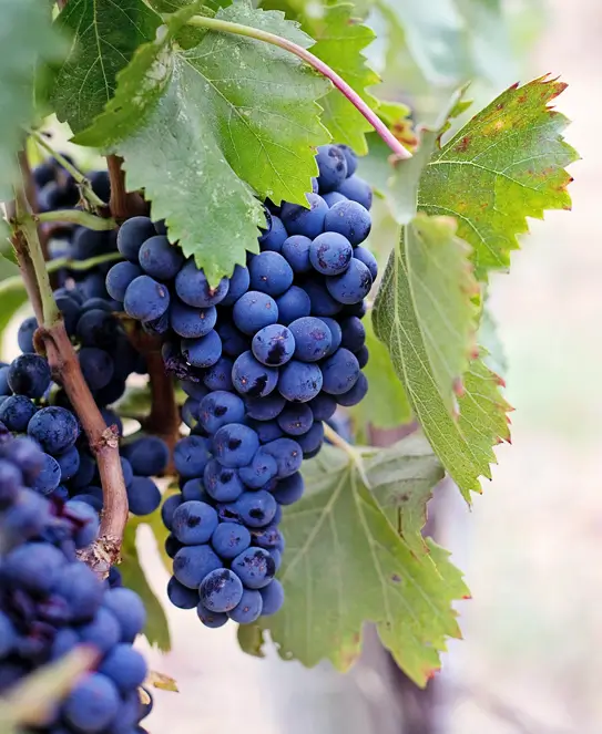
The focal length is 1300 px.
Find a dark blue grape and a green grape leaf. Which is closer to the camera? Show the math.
Dark blue grape: pixel (199, 287), depth ≈ 39.0 cm
Green grape leaf: pixel (358, 572), depth ≈ 49.4 cm
Compare the depths: 39.0 < 49.4
Closer to the camera: dark blue grape
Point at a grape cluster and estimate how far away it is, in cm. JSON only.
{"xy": [253, 378], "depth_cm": 40.1}
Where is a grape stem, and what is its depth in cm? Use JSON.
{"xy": [69, 378], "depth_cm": 40.5}
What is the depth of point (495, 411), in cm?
41.0
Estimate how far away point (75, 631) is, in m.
0.325
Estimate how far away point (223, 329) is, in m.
0.411
